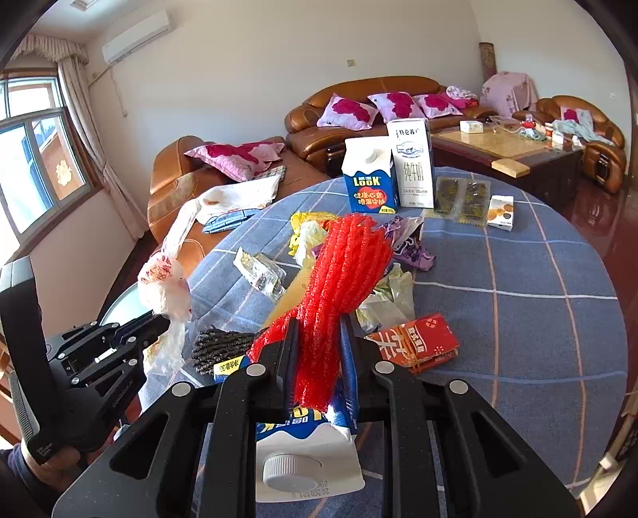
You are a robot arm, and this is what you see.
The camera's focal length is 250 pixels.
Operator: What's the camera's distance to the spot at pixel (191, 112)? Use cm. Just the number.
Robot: 198.7
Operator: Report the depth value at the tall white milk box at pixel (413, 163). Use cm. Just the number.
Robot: 30.4
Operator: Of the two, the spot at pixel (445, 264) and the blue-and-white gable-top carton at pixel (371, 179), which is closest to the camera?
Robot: spot at pixel (445, 264)
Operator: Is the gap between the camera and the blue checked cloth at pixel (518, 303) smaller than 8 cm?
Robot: no
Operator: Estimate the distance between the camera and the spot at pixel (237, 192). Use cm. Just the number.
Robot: 113.0
